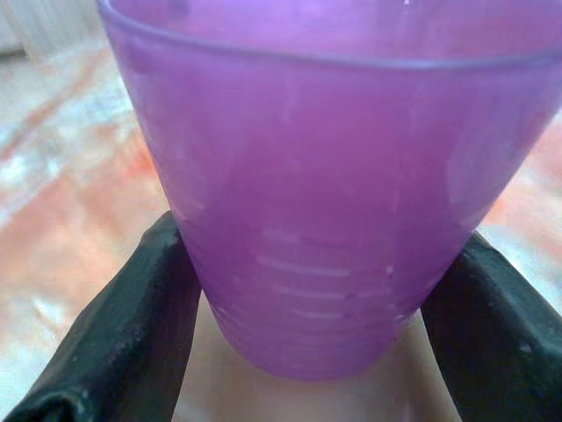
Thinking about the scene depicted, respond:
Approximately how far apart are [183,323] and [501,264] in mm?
62

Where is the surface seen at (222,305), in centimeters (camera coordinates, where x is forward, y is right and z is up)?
(7.6, -1.3, -2.1)

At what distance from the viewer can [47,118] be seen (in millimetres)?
258

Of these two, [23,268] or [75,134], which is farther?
[75,134]

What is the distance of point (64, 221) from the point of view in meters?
0.151

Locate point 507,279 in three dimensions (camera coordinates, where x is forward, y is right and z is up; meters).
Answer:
(0.062, 0.039, -0.012)

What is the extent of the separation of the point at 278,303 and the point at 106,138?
0.201 meters

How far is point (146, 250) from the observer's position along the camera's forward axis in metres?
0.068

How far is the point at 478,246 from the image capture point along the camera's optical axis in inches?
2.70

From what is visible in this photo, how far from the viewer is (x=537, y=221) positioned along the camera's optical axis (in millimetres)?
123

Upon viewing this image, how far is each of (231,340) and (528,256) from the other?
0.094 metres

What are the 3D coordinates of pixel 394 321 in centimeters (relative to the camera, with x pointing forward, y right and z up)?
(7.4, 2.3, -2.4)

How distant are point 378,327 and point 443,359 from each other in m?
0.015

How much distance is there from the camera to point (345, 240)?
0.053 m

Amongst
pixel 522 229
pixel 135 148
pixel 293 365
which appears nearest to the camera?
pixel 293 365

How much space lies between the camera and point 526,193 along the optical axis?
13.6cm

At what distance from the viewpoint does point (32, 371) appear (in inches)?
3.80

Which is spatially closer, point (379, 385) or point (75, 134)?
point (379, 385)

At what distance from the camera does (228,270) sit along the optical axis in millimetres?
64

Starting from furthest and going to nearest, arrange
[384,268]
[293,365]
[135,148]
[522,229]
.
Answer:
[135,148] → [522,229] → [293,365] → [384,268]

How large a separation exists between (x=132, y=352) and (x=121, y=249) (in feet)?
0.289

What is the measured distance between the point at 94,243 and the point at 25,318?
0.115 ft

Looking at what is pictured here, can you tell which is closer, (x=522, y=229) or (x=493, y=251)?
(x=493, y=251)
